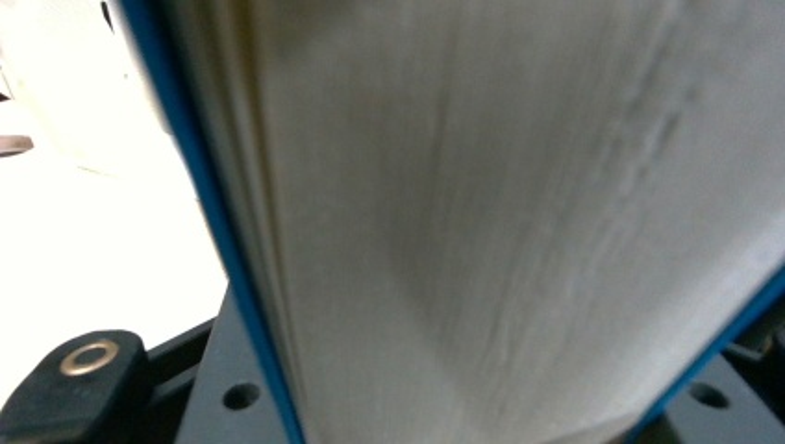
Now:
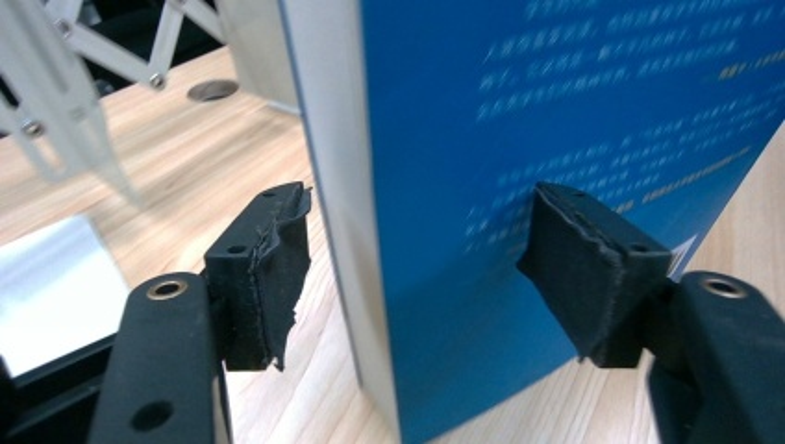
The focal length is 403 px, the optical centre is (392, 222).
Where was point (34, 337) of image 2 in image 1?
out of view
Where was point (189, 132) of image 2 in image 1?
out of view
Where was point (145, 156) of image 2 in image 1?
out of view
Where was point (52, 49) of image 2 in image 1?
out of view
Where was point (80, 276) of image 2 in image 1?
out of view
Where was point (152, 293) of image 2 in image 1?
on the gripper
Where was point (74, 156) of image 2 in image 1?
out of view
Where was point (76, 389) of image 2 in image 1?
on the gripper
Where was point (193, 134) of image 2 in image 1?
out of view
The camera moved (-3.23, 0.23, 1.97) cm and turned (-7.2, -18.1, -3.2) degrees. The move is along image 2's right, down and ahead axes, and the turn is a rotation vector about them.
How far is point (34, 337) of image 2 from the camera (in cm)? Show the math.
Same point in image 1: out of view, so can't triangulate
Depth: about 19.4 cm
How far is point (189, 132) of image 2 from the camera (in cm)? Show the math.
Same point in image 1: out of view, so can't triangulate
Depth: about 33.6 cm
